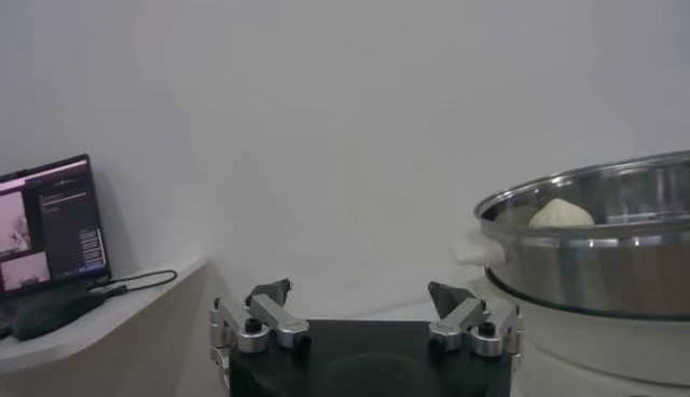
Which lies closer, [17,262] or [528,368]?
[528,368]

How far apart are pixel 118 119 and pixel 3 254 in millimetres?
365

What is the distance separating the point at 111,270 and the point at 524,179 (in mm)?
851

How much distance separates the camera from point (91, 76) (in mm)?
707

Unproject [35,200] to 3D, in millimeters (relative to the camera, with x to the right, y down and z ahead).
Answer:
(-636, 1, 716)

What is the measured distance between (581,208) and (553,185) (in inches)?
2.00

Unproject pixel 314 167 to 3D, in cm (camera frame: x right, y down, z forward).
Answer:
(-6.4, -6.3, 69.9)

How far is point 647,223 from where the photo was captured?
24.3cm

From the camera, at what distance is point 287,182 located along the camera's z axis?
70.5cm

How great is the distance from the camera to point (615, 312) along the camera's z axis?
26.9cm

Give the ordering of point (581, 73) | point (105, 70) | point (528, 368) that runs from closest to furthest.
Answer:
point (528, 368)
point (581, 73)
point (105, 70)

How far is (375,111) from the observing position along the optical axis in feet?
2.238

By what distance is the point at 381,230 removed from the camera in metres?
0.706

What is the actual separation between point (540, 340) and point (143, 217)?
723mm

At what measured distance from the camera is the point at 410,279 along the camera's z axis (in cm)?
71.5

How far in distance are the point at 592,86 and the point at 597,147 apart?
0.113 m

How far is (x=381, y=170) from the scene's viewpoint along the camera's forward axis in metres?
0.694

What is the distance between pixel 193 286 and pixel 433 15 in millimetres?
712

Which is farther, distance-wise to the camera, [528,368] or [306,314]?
[306,314]

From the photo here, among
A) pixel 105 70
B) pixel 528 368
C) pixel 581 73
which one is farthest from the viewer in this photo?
pixel 105 70

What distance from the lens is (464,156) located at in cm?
68.3

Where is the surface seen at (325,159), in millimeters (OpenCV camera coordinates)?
(-42, -80, 696)

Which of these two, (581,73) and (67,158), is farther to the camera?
(67,158)
